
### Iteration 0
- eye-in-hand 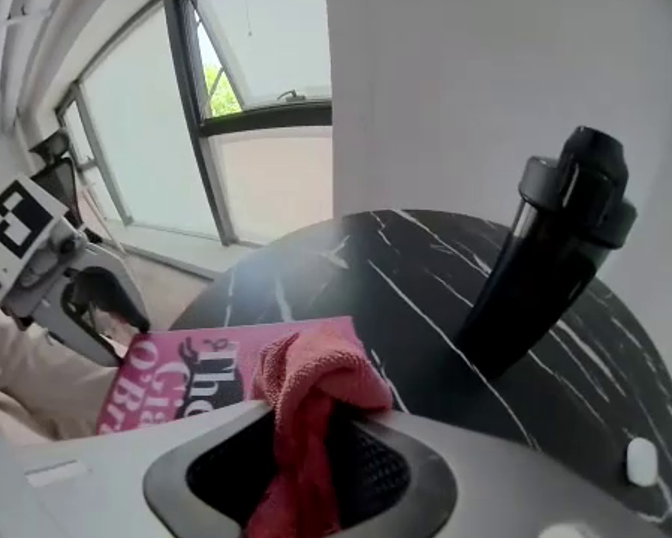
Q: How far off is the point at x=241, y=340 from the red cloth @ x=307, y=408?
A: approximately 0.136 m

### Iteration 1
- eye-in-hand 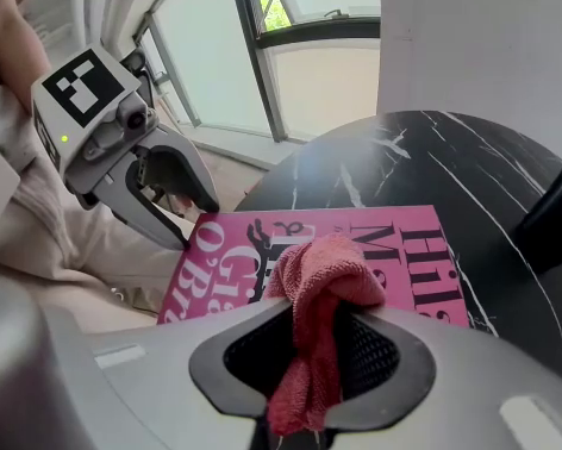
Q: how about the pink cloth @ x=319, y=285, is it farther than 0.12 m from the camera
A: no
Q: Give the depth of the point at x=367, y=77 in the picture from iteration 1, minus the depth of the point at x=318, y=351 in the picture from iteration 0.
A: 0.633 m
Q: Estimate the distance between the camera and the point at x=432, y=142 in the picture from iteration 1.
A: approximately 0.216 m

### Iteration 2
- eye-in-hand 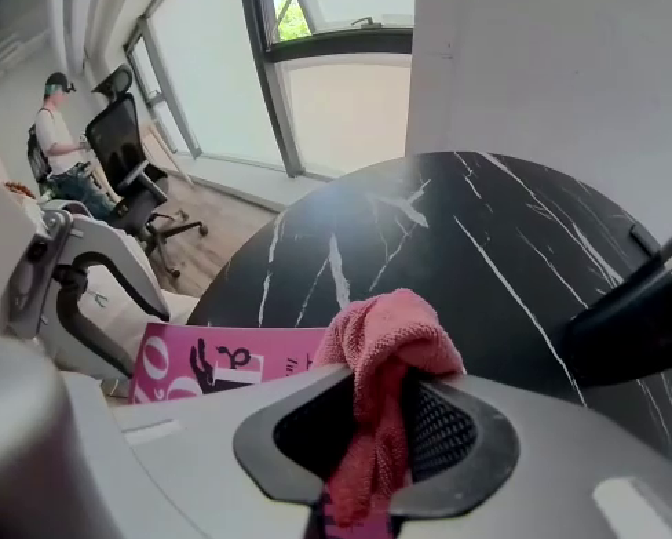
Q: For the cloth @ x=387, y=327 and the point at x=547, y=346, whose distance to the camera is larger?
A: the point at x=547, y=346
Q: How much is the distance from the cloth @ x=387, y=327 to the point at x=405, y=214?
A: approximately 0.173 m
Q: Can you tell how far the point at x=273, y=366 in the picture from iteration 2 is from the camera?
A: approximately 0.127 m
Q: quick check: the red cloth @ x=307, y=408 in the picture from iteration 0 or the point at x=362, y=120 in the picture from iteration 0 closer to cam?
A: the red cloth @ x=307, y=408 in the picture from iteration 0
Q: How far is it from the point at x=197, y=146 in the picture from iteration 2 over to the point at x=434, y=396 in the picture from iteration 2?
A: approximately 3.152 m
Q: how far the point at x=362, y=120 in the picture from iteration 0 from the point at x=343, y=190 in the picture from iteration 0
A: approximately 0.235 m
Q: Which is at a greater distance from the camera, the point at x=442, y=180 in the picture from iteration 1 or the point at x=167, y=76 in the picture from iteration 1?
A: the point at x=167, y=76 in the picture from iteration 1
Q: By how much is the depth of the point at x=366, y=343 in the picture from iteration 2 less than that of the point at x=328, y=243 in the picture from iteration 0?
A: 0.302 m
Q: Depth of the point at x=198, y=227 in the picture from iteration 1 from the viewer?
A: approximately 0.192 m
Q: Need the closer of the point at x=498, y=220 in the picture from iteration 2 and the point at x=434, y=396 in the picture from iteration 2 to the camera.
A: the point at x=434, y=396 in the picture from iteration 2
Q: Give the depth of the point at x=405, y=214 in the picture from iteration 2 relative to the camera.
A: approximately 0.223 m
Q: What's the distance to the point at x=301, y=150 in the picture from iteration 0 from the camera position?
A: approximately 1.080 m
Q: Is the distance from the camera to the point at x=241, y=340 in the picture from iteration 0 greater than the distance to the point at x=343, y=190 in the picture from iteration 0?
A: no
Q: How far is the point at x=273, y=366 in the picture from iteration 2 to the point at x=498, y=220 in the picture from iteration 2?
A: approximately 0.269 m
